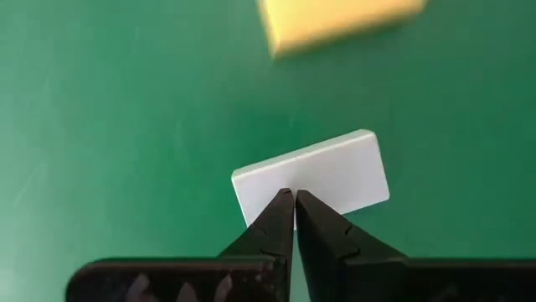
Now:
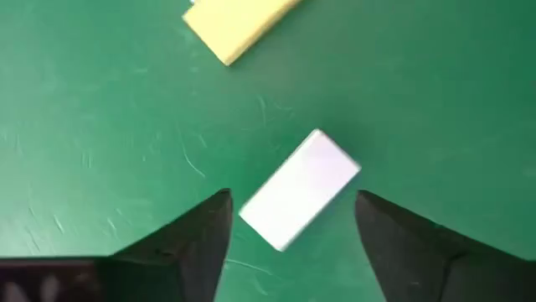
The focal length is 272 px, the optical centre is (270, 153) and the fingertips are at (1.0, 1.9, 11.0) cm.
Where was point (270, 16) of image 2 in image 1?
[352, 17]
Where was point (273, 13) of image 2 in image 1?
[358, 16]
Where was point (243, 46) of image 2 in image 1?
[308, 36]
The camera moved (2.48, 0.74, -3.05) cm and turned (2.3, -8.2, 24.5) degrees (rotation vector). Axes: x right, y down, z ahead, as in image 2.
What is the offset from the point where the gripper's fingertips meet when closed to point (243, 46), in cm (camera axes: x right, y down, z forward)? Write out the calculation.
Match in image 1: (308, 36)
Lens distortion: small
Without the rotation = (308, 36) rotated by (-2.3, 8.2, -24.5) degrees = (296, 33)
Shift in x = 296 - 243 = 53 px
Pixels from centre = 296 - 270 = 26 px
Depth = (focal length · move right - pixels from centre · move ahead) / shift = (272 · 2.48 - 26 · (-3.05)) / 53 = (674.56 - (-79.3)) / 53 = 753.86 / 53 = 14.2 cm
Right of the camera = (x - centre x) · depth / focal length = (243 - 270) · 14.2 / 272 = -1.4 cm
Down from the camera = (y - centre y) · depth / focal length = (46 - 153) · 14.2 / 272 = -5.6 cm
Offset = (right, down, depth) - fingertips = (-1.4, -5.6, 14.2) - (1.0, 1.9, 11.0) = (-2.4, -7.5, 3.2) cm
Between the fingers? no
